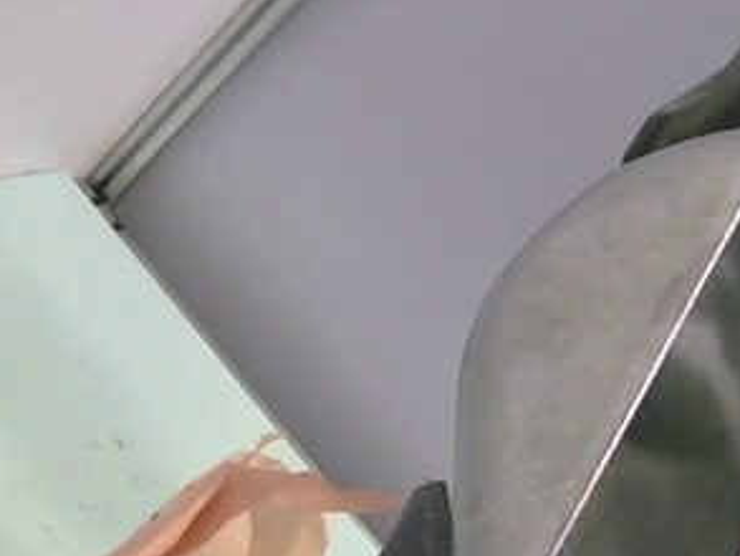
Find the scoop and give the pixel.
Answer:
(647, 387)

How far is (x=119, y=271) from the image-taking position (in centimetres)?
87.6

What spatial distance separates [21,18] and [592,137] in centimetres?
43.5

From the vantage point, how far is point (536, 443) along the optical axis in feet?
0.372

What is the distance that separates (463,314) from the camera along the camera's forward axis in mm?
889

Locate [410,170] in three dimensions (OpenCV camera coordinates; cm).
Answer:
(3.8, -9.4, 88.2)

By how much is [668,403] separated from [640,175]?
4.4 centimetres

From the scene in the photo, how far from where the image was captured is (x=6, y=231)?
80.6 centimetres

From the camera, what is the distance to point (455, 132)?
0.862m

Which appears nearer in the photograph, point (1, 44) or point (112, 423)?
point (1, 44)

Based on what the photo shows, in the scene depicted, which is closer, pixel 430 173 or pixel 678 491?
pixel 678 491

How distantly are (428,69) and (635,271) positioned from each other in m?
0.749

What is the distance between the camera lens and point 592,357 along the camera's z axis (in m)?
0.122

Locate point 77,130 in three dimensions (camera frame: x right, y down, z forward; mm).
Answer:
(-242, -122, 872)

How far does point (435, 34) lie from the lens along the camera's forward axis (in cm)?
85.3

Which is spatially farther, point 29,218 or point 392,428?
point 392,428

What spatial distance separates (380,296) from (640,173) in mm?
760

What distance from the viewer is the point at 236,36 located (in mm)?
896
